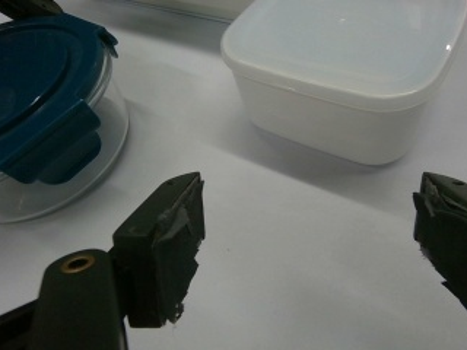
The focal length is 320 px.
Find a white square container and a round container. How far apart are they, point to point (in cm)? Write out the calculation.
White square container: pixel (337, 61), depth ≈ 16.1 cm
Round container: pixel (51, 113), depth ≈ 16.2 cm
Offset in the image plane ≈ 14.9 cm
Depth offset = 16.2 − 16.1 = 0.1 cm
Total distance = √(offset in the image plane² + depth offset²) = √(14.9² + 0.1²) = 14.9 cm
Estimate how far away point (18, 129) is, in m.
0.159
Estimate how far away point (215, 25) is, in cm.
31.4
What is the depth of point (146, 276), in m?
0.068
